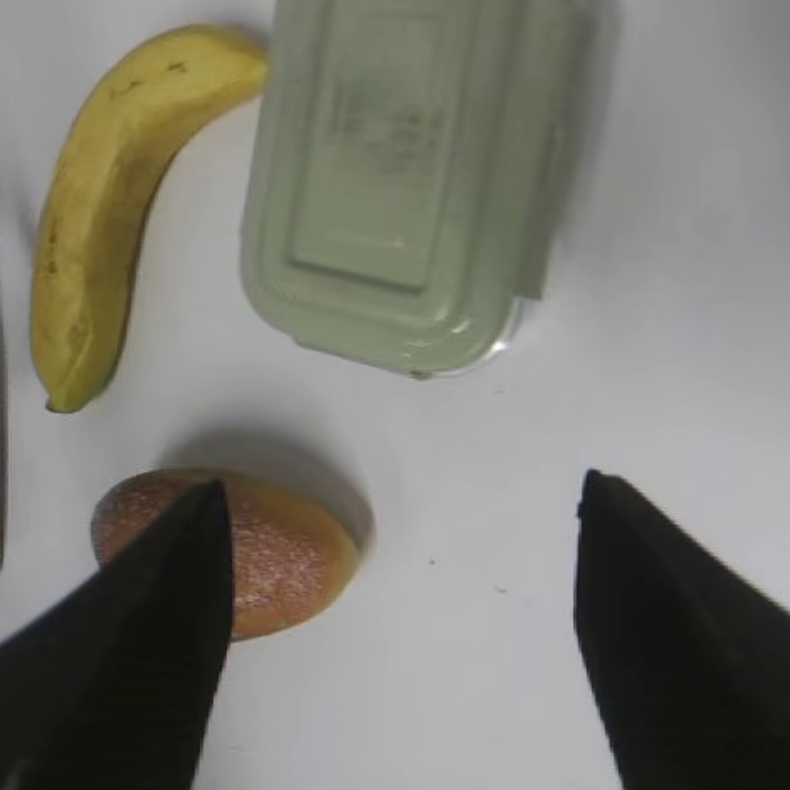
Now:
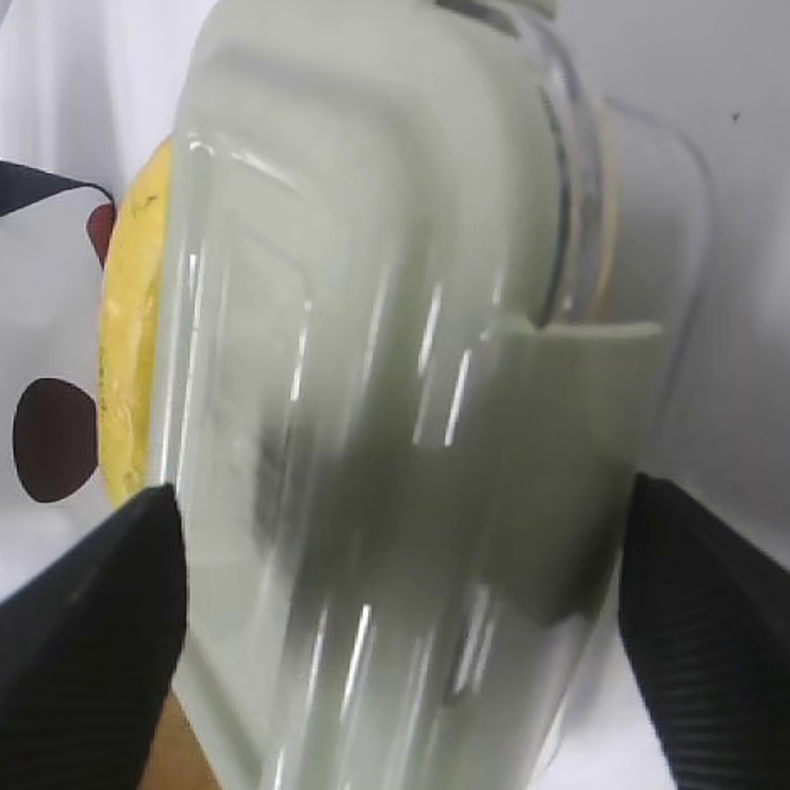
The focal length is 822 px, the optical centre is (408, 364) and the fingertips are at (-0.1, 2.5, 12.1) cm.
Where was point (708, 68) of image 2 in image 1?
out of view
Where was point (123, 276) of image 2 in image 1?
[86, 150]
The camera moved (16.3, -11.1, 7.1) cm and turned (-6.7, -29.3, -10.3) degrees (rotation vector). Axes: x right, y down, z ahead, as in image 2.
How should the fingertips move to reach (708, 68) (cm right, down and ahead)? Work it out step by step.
Match in image 1: out of view, so can't triangulate
Depth ≈ 12.9 cm
Right of the camera = (x - centre x) * depth / focal length = (708 - 408) * 12.9 / 822 = 4.7 cm
Down from the camera = (y - centre y) * depth / focal length = (68 - 364) * 12.9 / 822 = -4.6 cm
Offset = (right, down, depth) - fingertips = (4.7, -4.6, 12.9) - (-0.1, 2.5, 12.1) = (4.8, -7.1, 0.8) cm
Between the fingers? no
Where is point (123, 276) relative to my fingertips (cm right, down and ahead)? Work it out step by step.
Match in image 1: (86, 150)
Lens distortion: small
Without the rotation = (86, 150) rotated by (6.7, 29.3, 10.3) degrees = (568, 40)
Shift in x = 568 - 123 = 445 px
Pixels from centre = 568 - 408 = 160 px
Depth = (focal length * move right - pixels from centre * move ahead) / shift = (822 * 16.3 - 160 * 7.1) / 445 = (13398.6 - 1136) / 445 = 12262.6 / 445 = 27.6 cm
Right of the camera = (x - centre x) * depth / focal length = (123 - 408) * 27.6 / 822 = -9.6 cm
Down from the camera = (y - centre y) * depth / focal length = (276 - 364) * 27.6 / 822 = -3.0 cm
Offset = (right, down, depth) - fingertips = (-9.6, -3.0, 27.6) - (-0.1, 2.5, 12.1) = (-9.5, -5.5, 15.5) cm
Between the fingers? no
